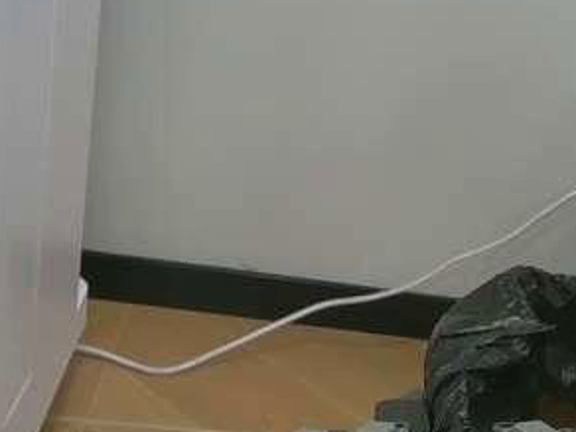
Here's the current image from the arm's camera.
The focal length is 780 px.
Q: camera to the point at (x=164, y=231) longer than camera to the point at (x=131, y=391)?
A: yes
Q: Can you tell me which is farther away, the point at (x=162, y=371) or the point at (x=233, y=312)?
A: point at (x=233, y=312)
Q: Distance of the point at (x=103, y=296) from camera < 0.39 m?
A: no
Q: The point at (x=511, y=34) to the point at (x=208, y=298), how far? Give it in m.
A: 0.466
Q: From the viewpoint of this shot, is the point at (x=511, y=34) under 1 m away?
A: yes
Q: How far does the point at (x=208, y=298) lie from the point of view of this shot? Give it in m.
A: 0.943
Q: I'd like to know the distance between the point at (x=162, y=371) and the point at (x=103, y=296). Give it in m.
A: 0.161
